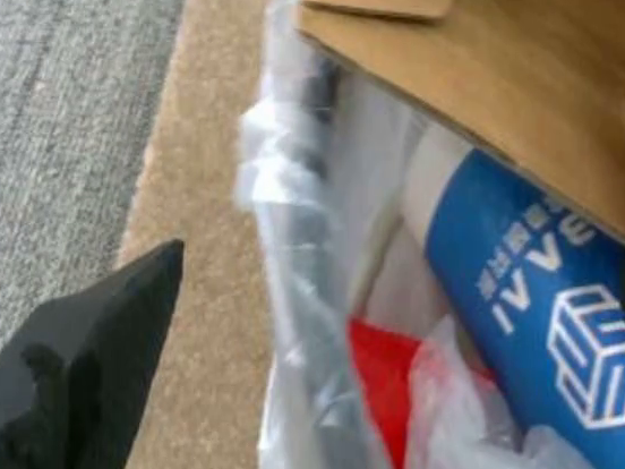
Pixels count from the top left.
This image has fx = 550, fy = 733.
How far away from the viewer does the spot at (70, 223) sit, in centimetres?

39.9 centimetres

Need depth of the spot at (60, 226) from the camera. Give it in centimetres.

39.8 centimetres

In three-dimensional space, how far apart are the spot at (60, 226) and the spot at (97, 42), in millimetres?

128 millimetres

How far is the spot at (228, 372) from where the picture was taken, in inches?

14.1 inches

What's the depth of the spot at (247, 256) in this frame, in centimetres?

39.1 centimetres

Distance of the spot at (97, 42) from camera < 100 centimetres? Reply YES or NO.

YES

